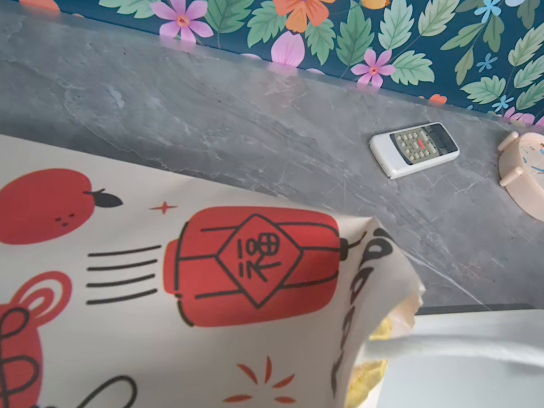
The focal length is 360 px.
<question>How far away from the viewer does the surface at (502, 31) sit?</question>
<answer>0.46 m</answer>
<question>How far away from the viewer does the surface at (9, 387) sit?</question>
<answer>0.19 m</answer>
<question>How far away from the viewer does the surface at (464, 133) sit?</question>
<answer>0.50 m</answer>
<question>How far away from the viewer does the surface at (421, 185) sit?</question>
<answer>0.42 m</answer>
